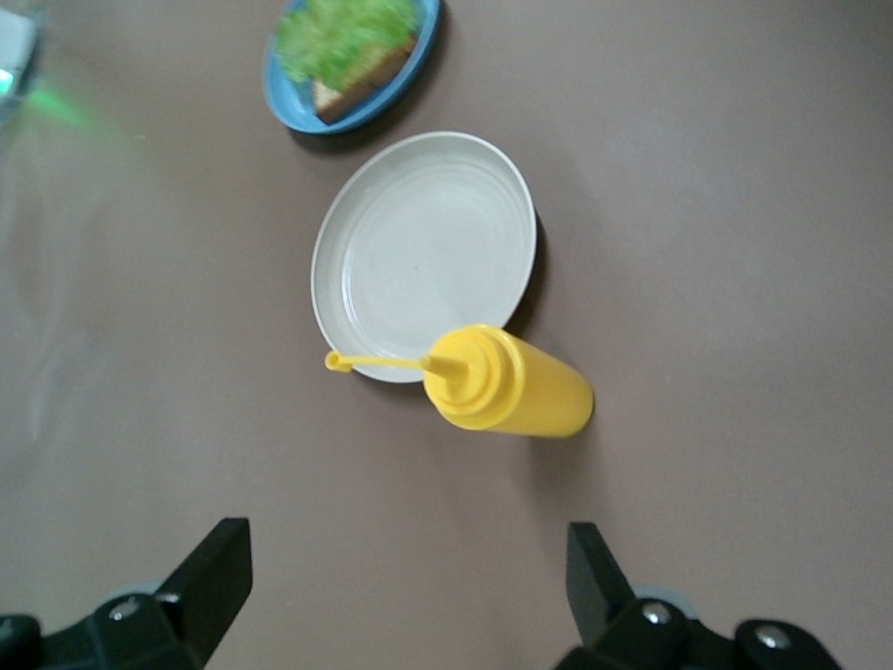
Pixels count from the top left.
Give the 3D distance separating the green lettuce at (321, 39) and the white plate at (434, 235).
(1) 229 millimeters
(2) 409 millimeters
(1) 229 millimeters
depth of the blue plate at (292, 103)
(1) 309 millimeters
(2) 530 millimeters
(2) 530 millimeters
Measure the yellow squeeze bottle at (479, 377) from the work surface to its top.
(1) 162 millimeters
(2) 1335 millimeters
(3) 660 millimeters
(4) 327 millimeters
(1) 162 millimeters
